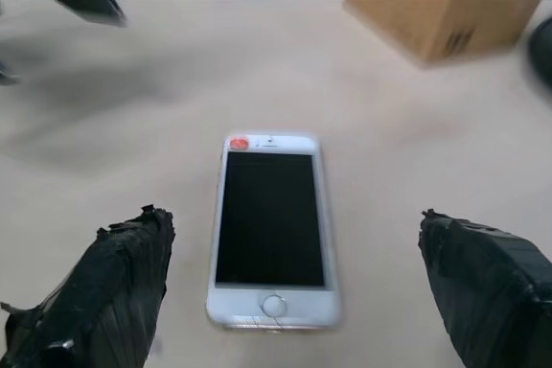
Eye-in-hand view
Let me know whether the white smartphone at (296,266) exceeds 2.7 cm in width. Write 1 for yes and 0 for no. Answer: 1
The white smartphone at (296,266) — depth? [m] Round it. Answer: 0.17 m
